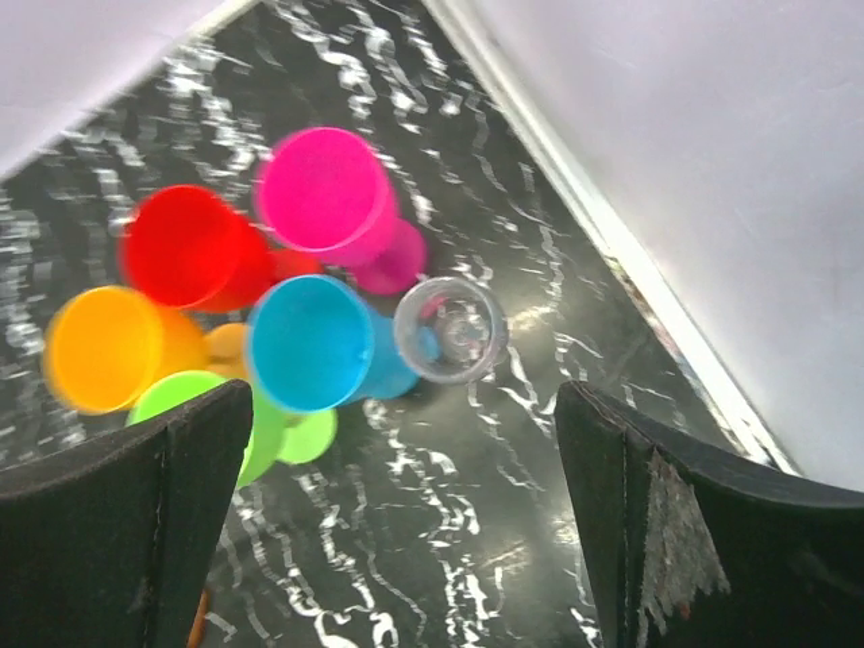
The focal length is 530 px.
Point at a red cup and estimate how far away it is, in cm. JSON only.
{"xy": [193, 255], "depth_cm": 38.1}
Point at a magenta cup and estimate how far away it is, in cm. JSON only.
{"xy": [326, 196], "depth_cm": 37.8}
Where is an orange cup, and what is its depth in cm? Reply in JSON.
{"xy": [115, 343], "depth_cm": 37.4}
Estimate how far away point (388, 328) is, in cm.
35.8
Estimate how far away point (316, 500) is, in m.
0.482
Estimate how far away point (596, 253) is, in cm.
46.8
